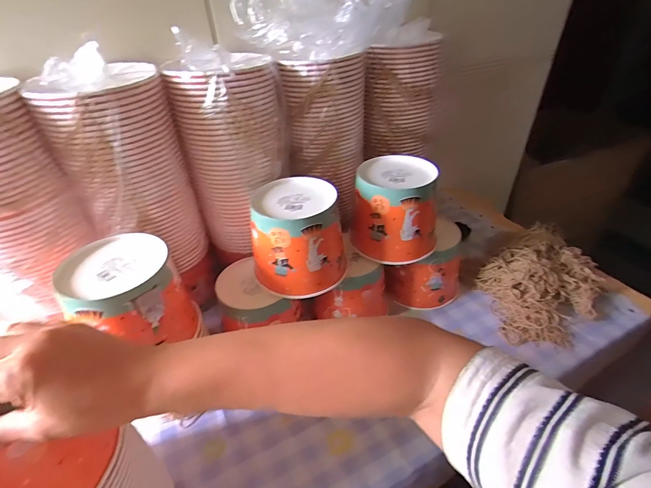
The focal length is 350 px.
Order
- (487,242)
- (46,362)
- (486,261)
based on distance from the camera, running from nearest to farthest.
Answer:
(46,362) → (486,261) → (487,242)

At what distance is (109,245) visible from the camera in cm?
48.6

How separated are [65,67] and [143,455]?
0.492 m

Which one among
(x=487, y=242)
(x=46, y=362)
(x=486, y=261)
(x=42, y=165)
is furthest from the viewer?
(x=487, y=242)

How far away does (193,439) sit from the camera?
1.657 feet

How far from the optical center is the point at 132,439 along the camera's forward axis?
0.442 metres

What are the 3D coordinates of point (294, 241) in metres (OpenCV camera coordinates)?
(-0.044, -0.004, 0.500)

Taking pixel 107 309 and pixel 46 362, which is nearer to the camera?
pixel 46 362

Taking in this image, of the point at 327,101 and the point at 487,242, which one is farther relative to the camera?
the point at 487,242

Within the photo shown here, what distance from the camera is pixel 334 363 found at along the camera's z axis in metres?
0.240

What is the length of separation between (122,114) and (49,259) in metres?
0.238

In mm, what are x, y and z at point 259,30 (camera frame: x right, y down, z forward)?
(-99, -321, 528)

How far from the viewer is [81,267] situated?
45.5 centimetres

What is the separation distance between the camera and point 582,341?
2.132 feet

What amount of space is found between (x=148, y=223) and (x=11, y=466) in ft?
1.135

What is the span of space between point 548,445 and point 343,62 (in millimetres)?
540

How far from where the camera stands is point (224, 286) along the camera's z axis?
1.922 ft

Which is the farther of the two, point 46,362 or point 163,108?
point 163,108

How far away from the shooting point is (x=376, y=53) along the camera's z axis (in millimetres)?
603

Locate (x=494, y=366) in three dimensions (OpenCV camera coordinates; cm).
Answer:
(11.4, 8.2, 23.7)

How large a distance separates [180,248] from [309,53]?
391 millimetres

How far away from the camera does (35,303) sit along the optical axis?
52.9 centimetres

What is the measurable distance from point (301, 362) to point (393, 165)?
458 millimetres
